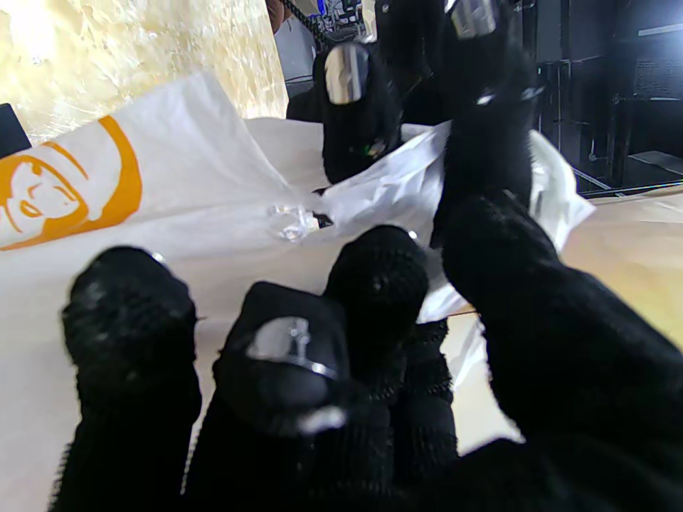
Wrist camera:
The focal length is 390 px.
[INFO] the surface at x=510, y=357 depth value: 2.7 inches
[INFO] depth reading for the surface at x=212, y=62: 19.4 inches
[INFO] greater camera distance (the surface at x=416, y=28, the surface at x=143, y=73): the surface at x=143, y=73
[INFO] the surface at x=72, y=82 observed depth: 10.8 inches
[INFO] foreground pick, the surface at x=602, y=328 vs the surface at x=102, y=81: the surface at x=602, y=328
